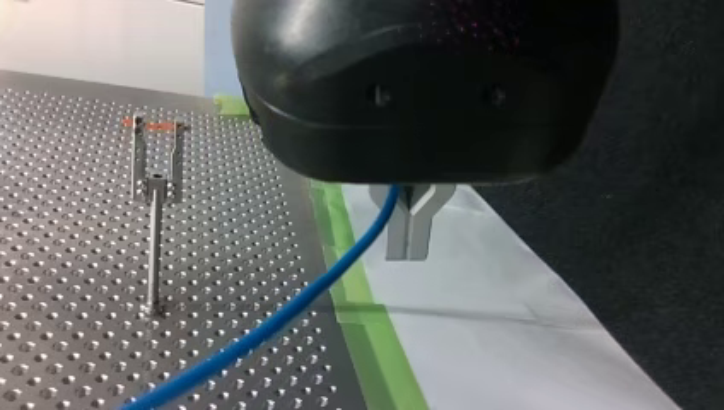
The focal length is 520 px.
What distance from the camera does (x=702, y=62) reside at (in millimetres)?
552

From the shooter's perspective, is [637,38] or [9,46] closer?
[637,38]

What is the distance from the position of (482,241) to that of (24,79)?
2.116ft

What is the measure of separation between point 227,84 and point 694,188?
70.8cm

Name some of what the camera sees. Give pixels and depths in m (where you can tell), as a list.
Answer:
- thin post [154,248]: 0.384 m
- blue cable [282,316]
- green tape [359,289]: 0.505 m
- forked clip [157,187]: 0.357 m

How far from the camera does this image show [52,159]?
0.555 meters

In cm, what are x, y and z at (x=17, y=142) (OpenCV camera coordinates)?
(-38.1, -8.5, 56.5)

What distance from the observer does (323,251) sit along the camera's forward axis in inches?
21.31

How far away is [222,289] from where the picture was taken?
0.457 meters

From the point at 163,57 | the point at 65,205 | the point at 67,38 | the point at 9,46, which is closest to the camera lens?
the point at 65,205

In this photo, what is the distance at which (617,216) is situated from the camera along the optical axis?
631 millimetres

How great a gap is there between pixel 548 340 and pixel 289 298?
265 millimetres

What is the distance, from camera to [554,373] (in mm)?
486

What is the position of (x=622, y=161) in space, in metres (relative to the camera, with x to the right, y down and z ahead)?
(0.314, -0.074, 0.642)

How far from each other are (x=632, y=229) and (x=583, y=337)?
0.502ft

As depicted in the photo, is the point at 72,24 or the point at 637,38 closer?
the point at 637,38

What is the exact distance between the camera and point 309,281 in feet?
1.628

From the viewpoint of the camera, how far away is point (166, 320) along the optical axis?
0.412m
